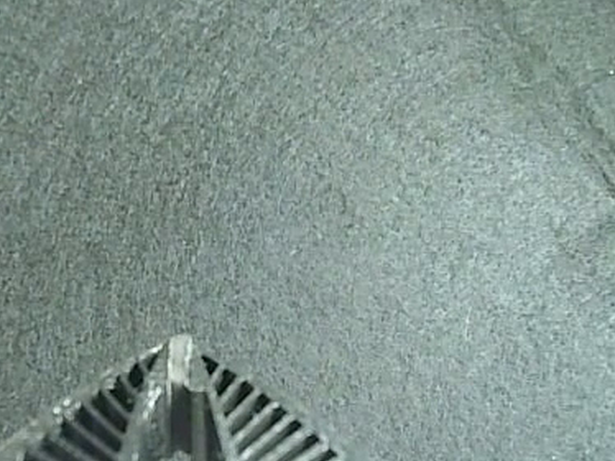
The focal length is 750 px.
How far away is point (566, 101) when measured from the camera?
8.08 inches

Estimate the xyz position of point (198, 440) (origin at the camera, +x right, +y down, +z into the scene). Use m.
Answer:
(-0.017, 0.033, 0.116)

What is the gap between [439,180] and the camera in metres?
0.189

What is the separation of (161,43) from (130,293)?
6.3 cm

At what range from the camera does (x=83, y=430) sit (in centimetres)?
9.9

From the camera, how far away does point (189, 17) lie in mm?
185

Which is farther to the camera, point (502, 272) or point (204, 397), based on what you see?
point (502, 272)

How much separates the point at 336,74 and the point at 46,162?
75 millimetres

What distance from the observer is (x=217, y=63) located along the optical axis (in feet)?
0.602

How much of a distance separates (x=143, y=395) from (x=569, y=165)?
0.448ft

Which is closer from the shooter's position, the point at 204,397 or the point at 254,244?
the point at 204,397

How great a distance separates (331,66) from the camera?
0.627ft

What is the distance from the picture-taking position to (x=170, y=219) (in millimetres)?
168

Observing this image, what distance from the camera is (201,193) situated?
0.563 feet

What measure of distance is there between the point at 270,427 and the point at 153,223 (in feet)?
0.245

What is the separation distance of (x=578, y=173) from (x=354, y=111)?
0.203 feet

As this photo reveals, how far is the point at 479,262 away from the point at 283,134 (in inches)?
2.27

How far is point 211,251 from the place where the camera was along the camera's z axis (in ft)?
0.551

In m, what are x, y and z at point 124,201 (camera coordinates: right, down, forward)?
(-0.041, -0.007, 0.167)

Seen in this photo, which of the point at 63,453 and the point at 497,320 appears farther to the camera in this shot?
the point at 497,320

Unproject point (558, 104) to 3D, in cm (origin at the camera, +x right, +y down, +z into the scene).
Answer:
(6.6, -3.3, 20.4)
